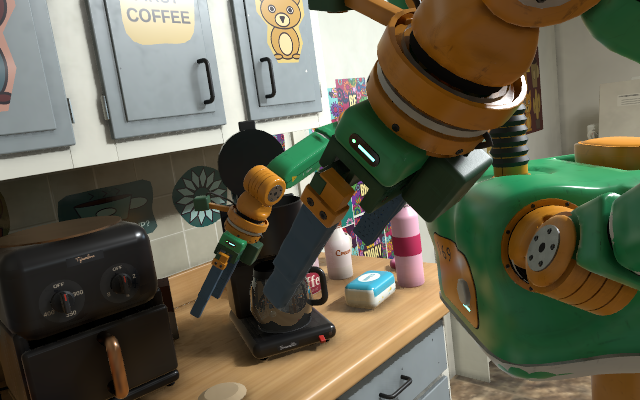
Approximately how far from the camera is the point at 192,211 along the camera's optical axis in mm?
1488

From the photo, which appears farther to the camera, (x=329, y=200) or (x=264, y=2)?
(x=264, y=2)

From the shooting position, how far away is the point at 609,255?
390 millimetres

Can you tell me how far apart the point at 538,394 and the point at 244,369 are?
185.9 cm

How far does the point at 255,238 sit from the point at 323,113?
657mm

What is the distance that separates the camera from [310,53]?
1.38 metres

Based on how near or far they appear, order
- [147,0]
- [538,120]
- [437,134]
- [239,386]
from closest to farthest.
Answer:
[437,134] < [239,386] < [147,0] < [538,120]

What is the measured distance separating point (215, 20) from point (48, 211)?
22.52 inches

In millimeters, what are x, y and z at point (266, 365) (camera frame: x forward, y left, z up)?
(1034, 104, -323)

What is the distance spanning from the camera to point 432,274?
1.43 metres

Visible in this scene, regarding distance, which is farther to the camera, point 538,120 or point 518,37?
point 538,120

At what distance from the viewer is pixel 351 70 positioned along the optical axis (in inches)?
79.90

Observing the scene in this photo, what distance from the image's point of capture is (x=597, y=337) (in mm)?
526

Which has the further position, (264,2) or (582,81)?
(582,81)

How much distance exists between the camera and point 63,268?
862 millimetres

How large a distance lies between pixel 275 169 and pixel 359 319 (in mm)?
486

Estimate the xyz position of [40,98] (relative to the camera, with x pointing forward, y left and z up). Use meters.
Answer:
(0.879, 0.464, 0.169)

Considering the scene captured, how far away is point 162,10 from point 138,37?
0.272ft

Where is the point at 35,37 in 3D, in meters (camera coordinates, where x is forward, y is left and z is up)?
(0.873, 0.469, 0.268)

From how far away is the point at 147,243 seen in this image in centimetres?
96.1

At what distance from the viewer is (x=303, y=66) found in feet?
4.43

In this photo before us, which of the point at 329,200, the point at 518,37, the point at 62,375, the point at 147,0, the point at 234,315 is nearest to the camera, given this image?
the point at 518,37

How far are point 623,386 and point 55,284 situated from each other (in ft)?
2.72
